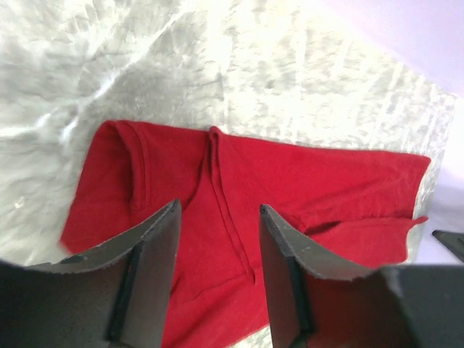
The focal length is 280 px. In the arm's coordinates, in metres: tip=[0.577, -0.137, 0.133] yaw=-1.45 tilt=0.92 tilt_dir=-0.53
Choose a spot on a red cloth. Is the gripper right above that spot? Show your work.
Red cloth: pixel (349, 199)
Where the gripper would land: (151, 180)
Gap right in the picture ~ 0.300 m
Gap up in the picture ~ -0.067 m
Picture right, in the arm's axes = (cos(yaw), sin(yaw)) = (cos(-1.45), sin(-1.45)) = (0.121, -0.993)
Picture up, in the arm's axes = (-sin(yaw), cos(yaw)) = (0.993, 0.121)
Move = gap right * picture right + gap up * picture up = 0.300 * (0.121, -0.993) + (-0.067) * (0.993, 0.121) = (-0.030, -0.306) m
Target = tip + move = (0.577, -0.137) + (-0.030, -0.306) = (0.547, -0.443) m
Length of the move = sqrt((-0.030)**2 + (-0.306)**2) = 0.307 m
Lined up (within 0.02 m)? 0.307 >= 0.02, so no
